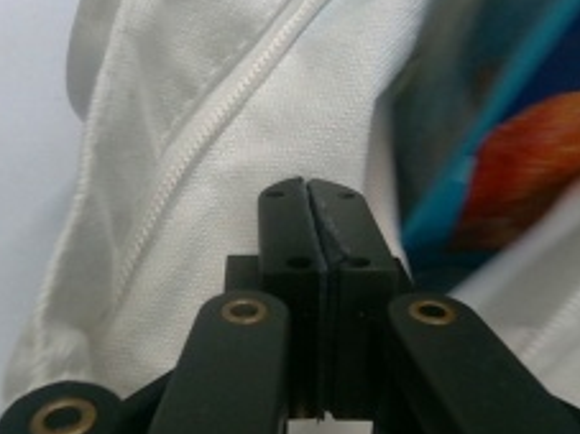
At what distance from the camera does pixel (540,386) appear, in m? 0.063 metres
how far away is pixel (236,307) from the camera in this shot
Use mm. 79 millimetres
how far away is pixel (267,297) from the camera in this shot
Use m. 0.081 metres
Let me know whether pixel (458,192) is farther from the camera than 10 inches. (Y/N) N
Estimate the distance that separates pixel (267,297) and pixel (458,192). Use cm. 7.4 centimetres
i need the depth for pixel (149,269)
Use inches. 4.8 inches
